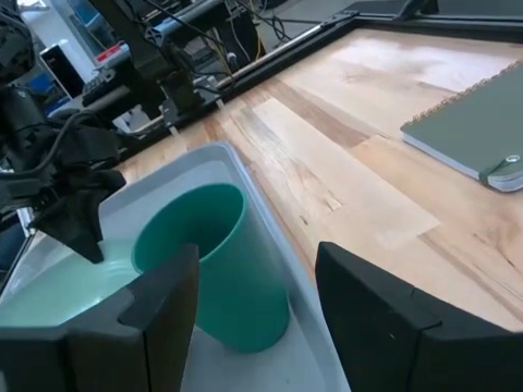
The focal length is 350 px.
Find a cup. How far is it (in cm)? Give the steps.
Position in the image: (203, 219)
Opposite edges: (175, 199), (242, 352)
Size in pixels = sqrt((242 - 175)^2 + (352 - 199)^2) = 167 px
True size: about 11.8 cm
Distance = focal length * true size / size in pixels = 350 * 11.8 / 167 = 24.7 cm
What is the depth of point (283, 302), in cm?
24.6
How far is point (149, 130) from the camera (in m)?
0.77
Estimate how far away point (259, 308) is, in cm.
22.4
